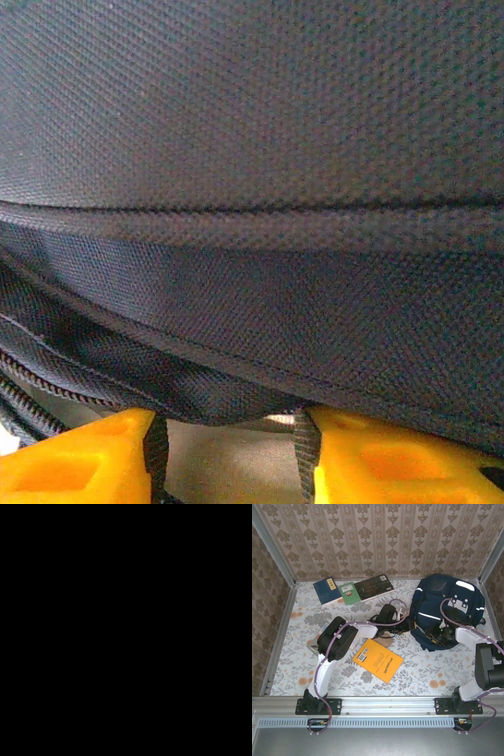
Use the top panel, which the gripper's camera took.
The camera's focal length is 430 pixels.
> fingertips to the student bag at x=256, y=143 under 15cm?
Yes
